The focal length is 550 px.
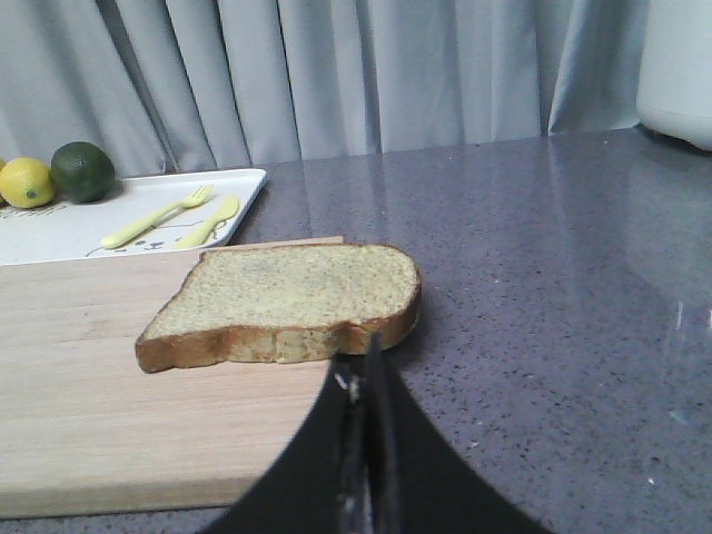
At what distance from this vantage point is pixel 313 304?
0.956ft

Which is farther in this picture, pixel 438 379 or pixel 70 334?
pixel 70 334

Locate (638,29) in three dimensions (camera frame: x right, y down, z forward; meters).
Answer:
(0.350, -0.275, 0.677)

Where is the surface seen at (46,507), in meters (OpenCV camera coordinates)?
(-0.120, 0.100, 0.217)

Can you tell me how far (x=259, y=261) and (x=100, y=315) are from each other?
0.339ft

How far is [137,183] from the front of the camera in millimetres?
688

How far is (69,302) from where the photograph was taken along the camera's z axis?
1.200 feet

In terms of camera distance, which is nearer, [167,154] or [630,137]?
[630,137]

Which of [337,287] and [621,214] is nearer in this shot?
[337,287]

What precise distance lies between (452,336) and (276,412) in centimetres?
11.8

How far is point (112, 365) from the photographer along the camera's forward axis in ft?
0.951

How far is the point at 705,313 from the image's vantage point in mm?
308

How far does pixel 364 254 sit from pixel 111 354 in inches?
6.13

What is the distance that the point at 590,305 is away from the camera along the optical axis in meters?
0.328

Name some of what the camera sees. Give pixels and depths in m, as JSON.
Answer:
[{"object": "white tray", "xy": [66, 223], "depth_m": 0.583}, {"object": "white appliance", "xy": [679, 66], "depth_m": 0.567}, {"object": "plain bread", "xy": [290, 302], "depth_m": 0.296}, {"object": "wooden cutting board", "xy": [77, 377], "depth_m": 0.281}]

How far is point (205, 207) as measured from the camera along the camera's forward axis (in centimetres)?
58.4

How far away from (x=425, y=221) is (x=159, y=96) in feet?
1.442

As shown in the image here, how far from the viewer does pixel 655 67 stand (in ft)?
1.984
